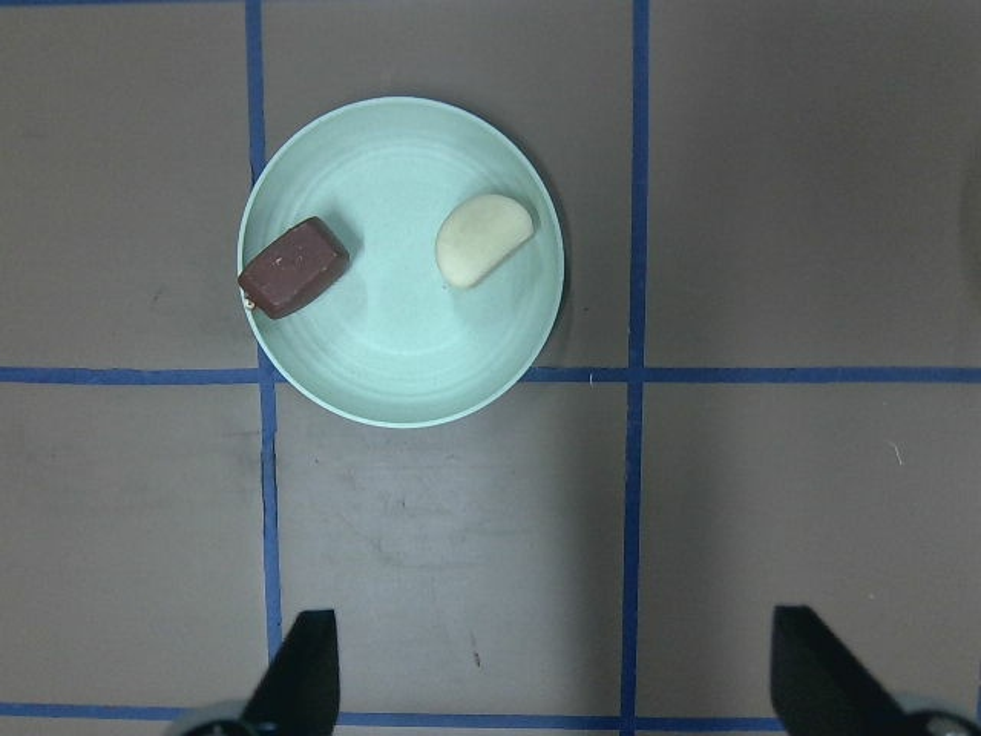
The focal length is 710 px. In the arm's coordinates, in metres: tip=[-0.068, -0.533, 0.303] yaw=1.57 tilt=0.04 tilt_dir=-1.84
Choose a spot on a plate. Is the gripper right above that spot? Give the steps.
Plate: pixel (393, 348)
Where the gripper would land: (530, 413)
Gap right in the picture ≈ -0.089 m
Gap up in the picture ≈ 0.043 m
Picture right, in the arm's axes = (cos(yaw), sin(yaw)) = (cos(1.57), sin(1.57)) = (0.001, 1.000)
Picture up, in the arm's axes = (-sin(yaw), cos(yaw)) = (-1.000, 0.001)
Move = gap right × picture right + gap up × picture up = -0.089 × (0.001, 1.000) + 0.043 × (-1.000, 0.001) = (-0.043, -0.089) m
Target = tip + move = (-0.068, -0.533) + (-0.043, -0.089) = (-0.111, -0.622) m
Length of the move = √((-0.043)² + (-0.089)²) = 0.099 m
Lined up (within 0.02 m)? 0.099 ≥ 0.02, so no
